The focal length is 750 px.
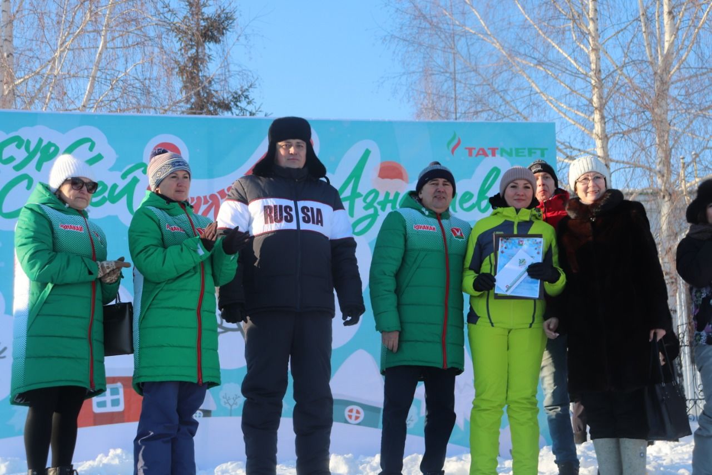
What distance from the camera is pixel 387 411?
3898 millimetres

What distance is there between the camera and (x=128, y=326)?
363cm

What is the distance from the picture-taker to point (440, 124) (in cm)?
556

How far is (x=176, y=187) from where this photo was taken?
3699mm

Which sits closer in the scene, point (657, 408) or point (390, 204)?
point (657, 408)

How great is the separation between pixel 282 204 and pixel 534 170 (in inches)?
68.8

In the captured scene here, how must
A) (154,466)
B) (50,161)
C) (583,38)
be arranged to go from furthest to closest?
(583,38) → (50,161) → (154,466)

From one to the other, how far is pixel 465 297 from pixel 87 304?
2689mm

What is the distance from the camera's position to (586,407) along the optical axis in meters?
3.79

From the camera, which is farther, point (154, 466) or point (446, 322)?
point (446, 322)

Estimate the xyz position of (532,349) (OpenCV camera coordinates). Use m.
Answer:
(0.88, 0.56, 3.75)

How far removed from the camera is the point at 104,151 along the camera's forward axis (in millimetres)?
5250

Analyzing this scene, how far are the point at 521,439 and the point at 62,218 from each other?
8.19 feet

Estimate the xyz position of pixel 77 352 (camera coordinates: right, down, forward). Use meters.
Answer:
(-1.30, 0.54, 3.51)

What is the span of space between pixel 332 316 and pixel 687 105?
23.4 feet

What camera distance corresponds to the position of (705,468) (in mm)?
3852

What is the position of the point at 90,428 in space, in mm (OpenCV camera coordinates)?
(-1780, 1281, 5027)

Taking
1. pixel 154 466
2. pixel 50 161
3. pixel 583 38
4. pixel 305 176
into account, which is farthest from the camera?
pixel 583 38

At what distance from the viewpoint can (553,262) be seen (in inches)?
153

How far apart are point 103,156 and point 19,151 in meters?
0.56

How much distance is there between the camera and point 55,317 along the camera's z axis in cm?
352

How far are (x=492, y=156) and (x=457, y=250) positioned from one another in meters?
1.70
